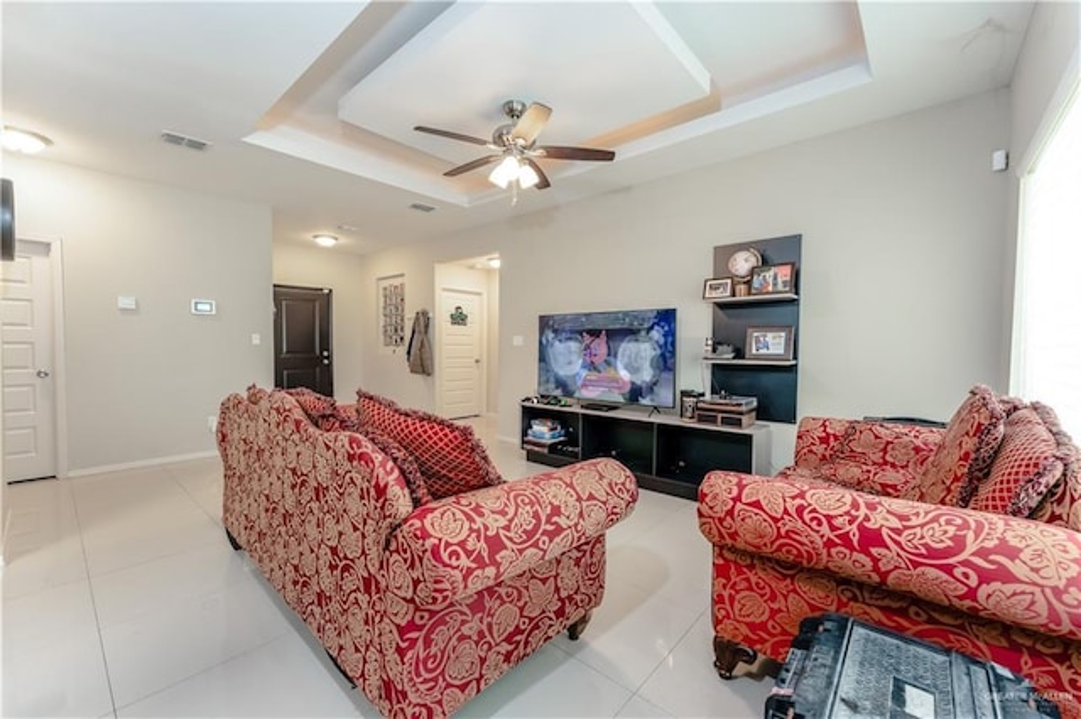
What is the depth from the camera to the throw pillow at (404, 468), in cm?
132.0
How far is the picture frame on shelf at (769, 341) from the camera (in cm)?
340.8
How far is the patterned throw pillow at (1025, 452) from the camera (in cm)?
115.8
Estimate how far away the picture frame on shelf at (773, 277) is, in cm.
330.7
